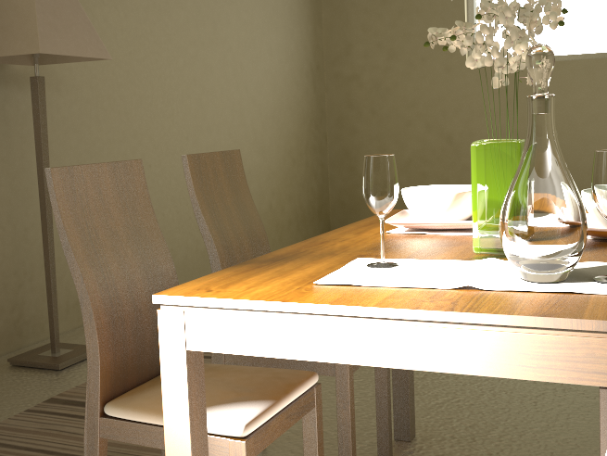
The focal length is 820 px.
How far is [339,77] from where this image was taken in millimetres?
7733

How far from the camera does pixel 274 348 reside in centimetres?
145

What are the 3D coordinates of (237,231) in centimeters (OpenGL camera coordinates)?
(-20, -1, -257)

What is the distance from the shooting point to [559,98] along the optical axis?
6.94 meters

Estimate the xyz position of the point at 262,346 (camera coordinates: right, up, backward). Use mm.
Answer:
(-72, -208, -1463)

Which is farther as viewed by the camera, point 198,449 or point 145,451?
point 145,451

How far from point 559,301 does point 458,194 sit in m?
0.83

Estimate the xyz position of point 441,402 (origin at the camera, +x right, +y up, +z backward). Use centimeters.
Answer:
(53, -67, -320)

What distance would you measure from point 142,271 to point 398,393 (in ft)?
3.72

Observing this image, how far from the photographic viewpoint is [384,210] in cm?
168

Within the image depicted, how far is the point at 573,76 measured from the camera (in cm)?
687

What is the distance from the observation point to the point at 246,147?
641cm

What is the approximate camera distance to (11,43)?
3.61 metres

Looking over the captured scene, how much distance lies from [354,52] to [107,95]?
3.36 metres

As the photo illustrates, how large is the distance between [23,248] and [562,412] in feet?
9.00

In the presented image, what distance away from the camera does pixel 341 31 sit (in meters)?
7.67

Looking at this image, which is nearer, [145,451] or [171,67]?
[145,451]

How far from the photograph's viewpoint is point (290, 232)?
7.16 m

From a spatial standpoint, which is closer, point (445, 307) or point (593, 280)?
point (445, 307)

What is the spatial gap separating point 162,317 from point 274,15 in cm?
561

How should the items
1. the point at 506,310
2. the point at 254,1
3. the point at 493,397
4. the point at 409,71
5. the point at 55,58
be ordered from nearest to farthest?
the point at 506,310, the point at 493,397, the point at 55,58, the point at 254,1, the point at 409,71

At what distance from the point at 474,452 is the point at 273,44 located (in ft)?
15.6

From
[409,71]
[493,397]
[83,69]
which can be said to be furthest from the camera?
[409,71]
